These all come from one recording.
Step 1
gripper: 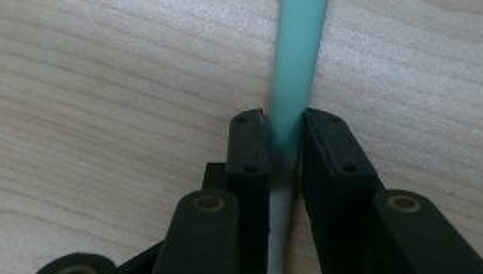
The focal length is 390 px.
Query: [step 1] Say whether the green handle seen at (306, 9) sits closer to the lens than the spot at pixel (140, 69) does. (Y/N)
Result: Y
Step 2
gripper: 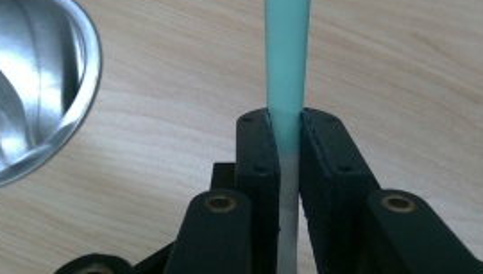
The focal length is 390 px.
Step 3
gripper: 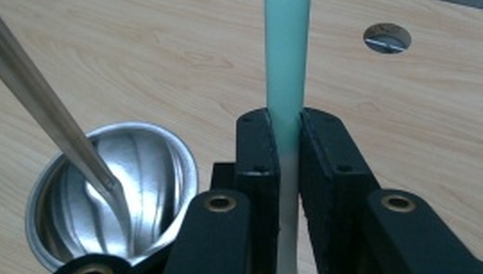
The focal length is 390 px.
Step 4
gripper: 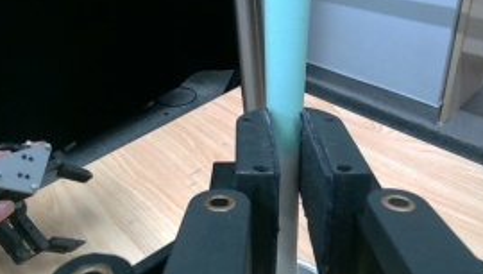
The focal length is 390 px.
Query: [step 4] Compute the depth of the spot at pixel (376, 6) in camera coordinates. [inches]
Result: 62.8 in
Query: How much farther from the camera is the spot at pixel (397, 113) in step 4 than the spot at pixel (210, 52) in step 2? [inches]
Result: 57.3 in
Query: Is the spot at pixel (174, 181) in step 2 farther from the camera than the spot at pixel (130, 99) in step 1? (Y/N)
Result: Y
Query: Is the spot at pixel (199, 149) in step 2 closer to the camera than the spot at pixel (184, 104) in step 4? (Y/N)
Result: Y
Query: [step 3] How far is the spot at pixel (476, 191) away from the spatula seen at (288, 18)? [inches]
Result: 11.3 in
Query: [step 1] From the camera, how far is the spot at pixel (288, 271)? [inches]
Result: 4.4 in
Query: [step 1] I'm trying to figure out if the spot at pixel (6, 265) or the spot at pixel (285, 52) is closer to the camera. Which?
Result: The spot at pixel (285, 52)
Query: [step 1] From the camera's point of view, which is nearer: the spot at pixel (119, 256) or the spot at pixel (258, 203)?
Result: The spot at pixel (258, 203)
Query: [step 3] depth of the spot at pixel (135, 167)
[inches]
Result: 13.7 in
